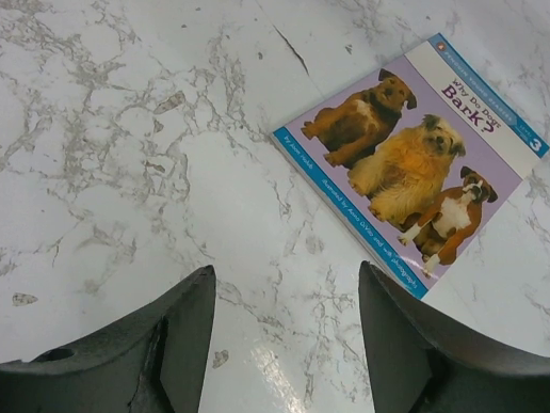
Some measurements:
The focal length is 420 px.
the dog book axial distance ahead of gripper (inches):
6.8
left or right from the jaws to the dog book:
right
